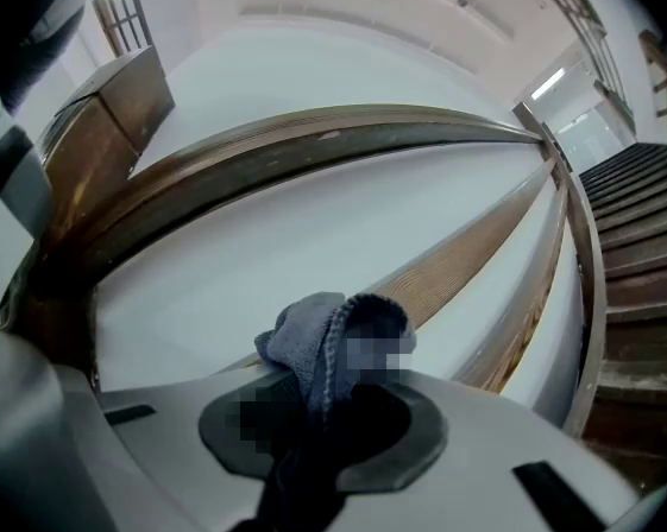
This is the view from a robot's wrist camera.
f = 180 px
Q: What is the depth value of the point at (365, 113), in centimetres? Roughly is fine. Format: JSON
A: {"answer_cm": 16}
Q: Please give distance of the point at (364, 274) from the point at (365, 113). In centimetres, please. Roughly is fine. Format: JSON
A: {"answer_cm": 19}
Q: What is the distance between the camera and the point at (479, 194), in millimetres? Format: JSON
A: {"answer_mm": 313}
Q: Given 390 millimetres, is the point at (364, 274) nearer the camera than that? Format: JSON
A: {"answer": true}
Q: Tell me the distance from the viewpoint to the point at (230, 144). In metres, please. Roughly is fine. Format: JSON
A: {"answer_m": 0.12}
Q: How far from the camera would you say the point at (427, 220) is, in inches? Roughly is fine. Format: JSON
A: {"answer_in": 10}
